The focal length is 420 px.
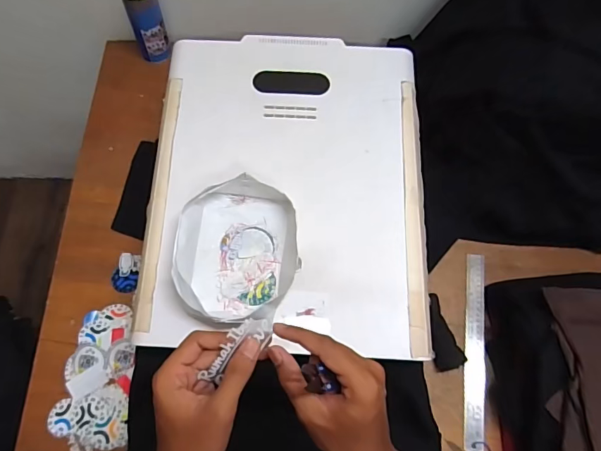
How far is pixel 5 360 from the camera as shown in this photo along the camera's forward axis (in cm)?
90.0

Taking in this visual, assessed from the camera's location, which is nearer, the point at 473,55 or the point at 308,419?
the point at 308,419

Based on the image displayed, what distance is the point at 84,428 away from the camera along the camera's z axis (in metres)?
0.629

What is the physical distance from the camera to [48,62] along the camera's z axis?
1.846 m

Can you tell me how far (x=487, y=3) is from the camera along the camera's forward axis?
0.679 metres

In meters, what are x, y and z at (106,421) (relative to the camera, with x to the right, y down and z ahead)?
(-0.307, 0.309, 0.635)

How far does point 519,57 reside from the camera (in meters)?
0.606

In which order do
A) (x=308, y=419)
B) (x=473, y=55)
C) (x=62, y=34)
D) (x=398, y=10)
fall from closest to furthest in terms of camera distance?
(x=308, y=419)
(x=473, y=55)
(x=398, y=10)
(x=62, y=34)

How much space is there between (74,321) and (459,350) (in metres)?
0.650

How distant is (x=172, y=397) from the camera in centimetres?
34.1

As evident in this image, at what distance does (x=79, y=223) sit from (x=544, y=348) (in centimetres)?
76.9

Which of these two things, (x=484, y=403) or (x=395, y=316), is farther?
(x=484, y=403)

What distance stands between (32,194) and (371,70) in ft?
5.063

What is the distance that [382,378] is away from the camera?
1.187 ft

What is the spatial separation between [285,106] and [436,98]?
24.4 cm

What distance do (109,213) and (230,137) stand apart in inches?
11.38

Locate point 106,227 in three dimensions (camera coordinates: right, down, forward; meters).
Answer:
(-0.354, 0.005, 0.745)

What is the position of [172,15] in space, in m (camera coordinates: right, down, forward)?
(-0.289, -0.469, 0.940)

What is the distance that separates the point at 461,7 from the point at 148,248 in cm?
63.8

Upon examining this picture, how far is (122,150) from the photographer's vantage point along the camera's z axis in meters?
0.815

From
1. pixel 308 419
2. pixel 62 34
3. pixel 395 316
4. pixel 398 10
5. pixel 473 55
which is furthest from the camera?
pixel 62 34

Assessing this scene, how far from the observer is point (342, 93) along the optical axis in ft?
2.263

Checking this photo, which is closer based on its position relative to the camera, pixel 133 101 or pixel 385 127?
pixel 385 127
